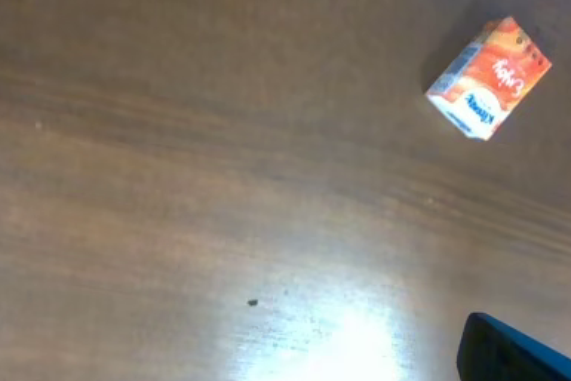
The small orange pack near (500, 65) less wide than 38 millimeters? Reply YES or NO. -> NO
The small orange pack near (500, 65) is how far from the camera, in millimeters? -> around 345 millimeters
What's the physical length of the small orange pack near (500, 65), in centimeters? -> around 8.0 centimeters
